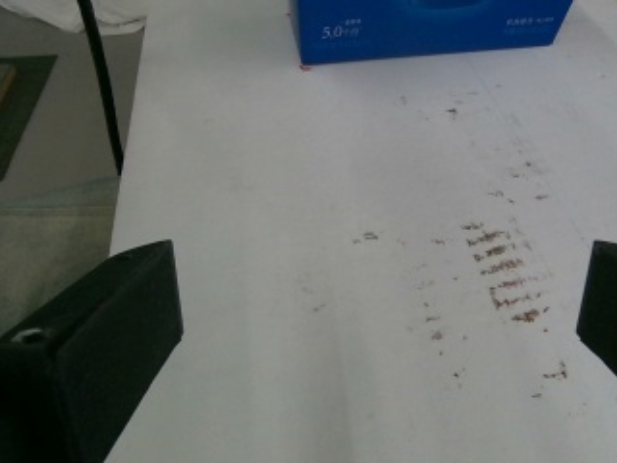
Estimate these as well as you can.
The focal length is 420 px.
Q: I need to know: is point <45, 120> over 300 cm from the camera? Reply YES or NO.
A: NO
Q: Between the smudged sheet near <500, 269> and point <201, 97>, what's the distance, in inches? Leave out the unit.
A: 10.5
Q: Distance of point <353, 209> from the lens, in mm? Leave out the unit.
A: 280
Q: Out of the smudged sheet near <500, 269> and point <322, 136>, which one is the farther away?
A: point <322, 136>
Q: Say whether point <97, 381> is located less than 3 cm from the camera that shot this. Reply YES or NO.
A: NO
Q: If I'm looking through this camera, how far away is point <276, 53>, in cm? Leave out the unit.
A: 38.8
